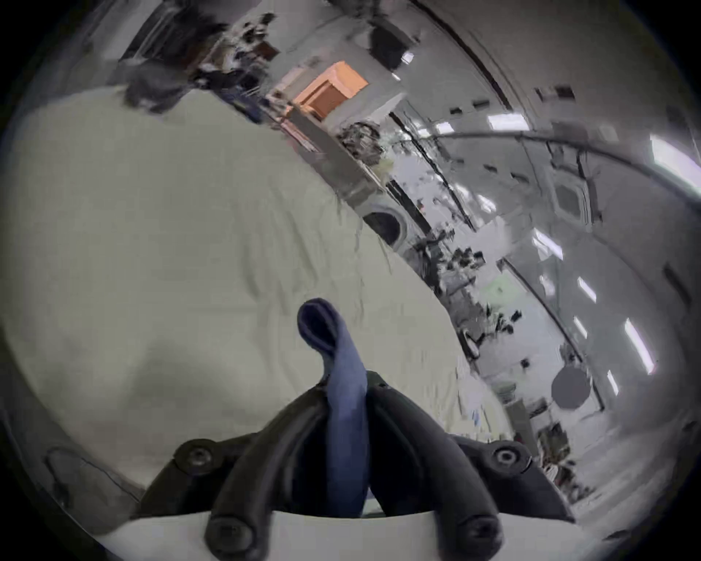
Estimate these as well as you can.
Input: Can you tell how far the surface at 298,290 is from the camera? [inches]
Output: I'd say 14.8 in.
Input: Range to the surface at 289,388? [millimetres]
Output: It's 252 mm away.
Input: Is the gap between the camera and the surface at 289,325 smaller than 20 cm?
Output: No.
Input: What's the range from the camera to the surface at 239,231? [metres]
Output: I'd say 0.330 m.
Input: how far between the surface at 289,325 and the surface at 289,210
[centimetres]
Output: approx 32.7 cm
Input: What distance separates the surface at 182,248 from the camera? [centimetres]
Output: 22.2 cm or so.
